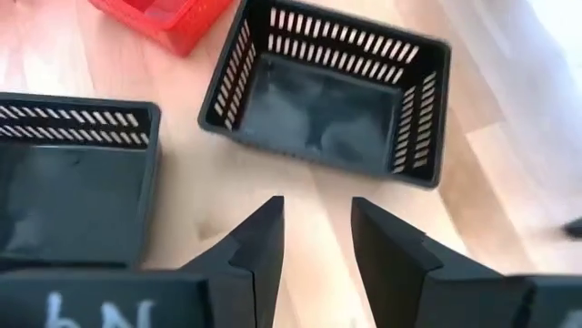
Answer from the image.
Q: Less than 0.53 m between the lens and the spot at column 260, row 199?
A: yes
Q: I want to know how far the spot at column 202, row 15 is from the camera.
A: ~0.232 m
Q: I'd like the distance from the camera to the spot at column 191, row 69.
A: ~0.249 m
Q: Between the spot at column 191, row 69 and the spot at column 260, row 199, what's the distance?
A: ~0.125 m
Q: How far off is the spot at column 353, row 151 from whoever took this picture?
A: ~0.240 m
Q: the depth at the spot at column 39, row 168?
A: ~0.214 m
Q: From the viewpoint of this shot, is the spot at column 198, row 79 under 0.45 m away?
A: yes
